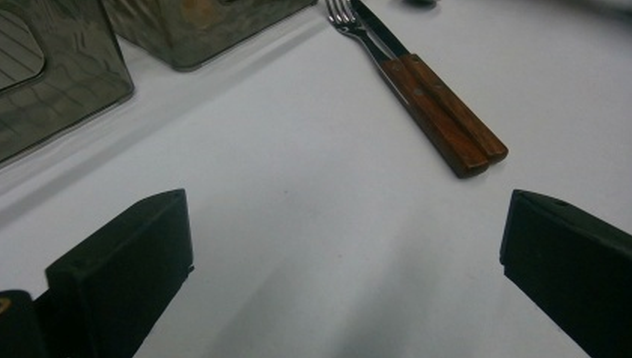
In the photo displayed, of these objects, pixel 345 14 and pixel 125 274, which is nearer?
pixel 125 274

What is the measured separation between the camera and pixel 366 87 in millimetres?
217

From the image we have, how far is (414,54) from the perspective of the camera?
22.7 centimetres

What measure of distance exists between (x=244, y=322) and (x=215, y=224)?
4.4 cm

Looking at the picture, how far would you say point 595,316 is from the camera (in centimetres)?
6.4

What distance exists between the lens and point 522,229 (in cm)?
8.0

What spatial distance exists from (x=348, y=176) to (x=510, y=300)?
0.296ft

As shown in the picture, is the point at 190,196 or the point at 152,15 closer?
the point at 190,196

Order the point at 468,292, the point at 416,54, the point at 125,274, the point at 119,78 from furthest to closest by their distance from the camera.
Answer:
the point at 416,54 → the point at 119,78 → the point at 468,292 → the point at 125,274

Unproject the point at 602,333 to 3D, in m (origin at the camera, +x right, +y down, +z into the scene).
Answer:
(0.056, 0.030, 0.063)

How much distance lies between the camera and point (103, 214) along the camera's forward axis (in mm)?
142

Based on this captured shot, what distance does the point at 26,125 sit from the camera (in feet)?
0.48

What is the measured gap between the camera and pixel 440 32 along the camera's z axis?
0.910 ft

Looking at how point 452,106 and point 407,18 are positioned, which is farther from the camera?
point 407,18

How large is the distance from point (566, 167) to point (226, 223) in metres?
0.20

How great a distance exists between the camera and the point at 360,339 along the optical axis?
122mm

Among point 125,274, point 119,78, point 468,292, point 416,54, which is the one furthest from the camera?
point 416,54

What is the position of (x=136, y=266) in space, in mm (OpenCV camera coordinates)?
(-36, 18, 66)

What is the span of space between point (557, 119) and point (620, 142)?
0.04 m

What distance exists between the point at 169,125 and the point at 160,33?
0.187ft

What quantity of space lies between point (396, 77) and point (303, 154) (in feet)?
0.28

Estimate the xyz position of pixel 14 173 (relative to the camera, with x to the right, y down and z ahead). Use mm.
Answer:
(-139, -2, 149)

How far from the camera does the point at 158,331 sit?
0.12m
